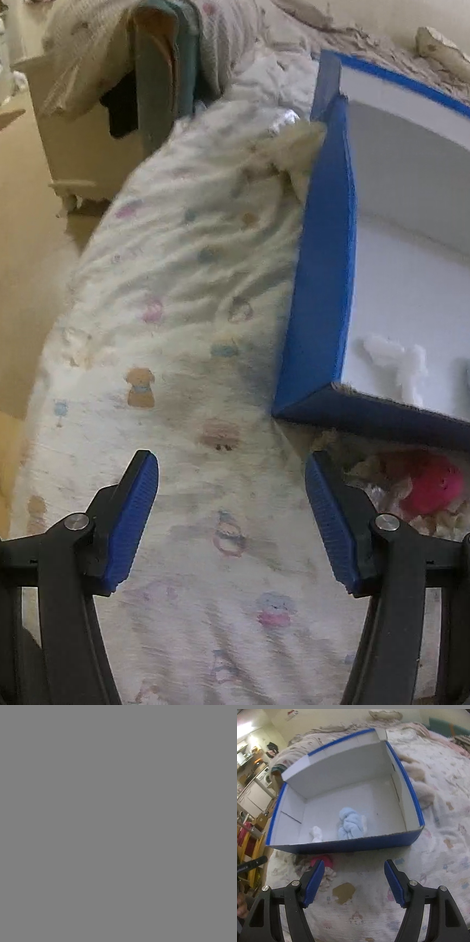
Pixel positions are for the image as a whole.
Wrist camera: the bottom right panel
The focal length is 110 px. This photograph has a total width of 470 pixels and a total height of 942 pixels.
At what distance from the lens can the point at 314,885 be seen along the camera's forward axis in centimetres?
8.1

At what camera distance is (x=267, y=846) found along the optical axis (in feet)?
0.723

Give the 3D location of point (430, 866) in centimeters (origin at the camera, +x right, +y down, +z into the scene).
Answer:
(15.4, 7.8, 16.9)

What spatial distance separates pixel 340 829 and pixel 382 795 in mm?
149

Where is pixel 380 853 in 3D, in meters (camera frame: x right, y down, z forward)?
(0.059, 0.060, 0.228)

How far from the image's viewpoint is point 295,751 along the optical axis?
548 millimetres

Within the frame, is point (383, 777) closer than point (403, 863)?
No

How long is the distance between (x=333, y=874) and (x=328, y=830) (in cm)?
12.6

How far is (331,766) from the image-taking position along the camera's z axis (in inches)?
11.01

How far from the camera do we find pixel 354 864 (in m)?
0.235

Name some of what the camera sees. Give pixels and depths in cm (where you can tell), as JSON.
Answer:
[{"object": "white printed cover", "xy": [454, 834]}, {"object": "beige plush", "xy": [418, 780]}, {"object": "light blue fluffy cloth", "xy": [349, 825], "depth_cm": 21.3}, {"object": "blue box", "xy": [356, 846]}]

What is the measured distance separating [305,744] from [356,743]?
60.7 centimetres

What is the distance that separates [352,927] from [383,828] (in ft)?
0.762

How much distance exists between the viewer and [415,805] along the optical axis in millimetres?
127

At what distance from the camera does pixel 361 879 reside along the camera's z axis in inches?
8.28

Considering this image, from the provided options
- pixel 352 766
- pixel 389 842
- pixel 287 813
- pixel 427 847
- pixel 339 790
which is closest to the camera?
pixel 389 842

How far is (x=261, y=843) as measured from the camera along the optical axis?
1095 mm

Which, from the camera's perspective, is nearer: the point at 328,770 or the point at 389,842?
the point at 389,842
